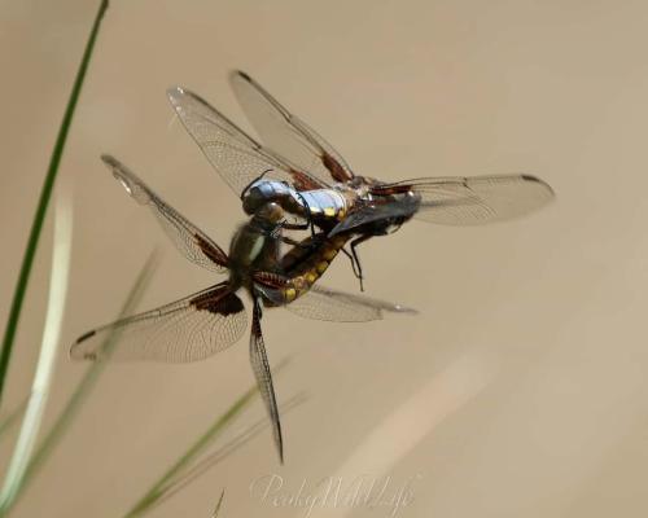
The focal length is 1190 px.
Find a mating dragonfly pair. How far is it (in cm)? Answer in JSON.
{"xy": [274, 207], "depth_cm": 19.9}
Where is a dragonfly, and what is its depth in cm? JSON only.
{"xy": [333, 179], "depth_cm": 23.2}
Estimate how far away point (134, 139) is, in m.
0.347
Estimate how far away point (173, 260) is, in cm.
33.3
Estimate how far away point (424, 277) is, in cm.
34.7
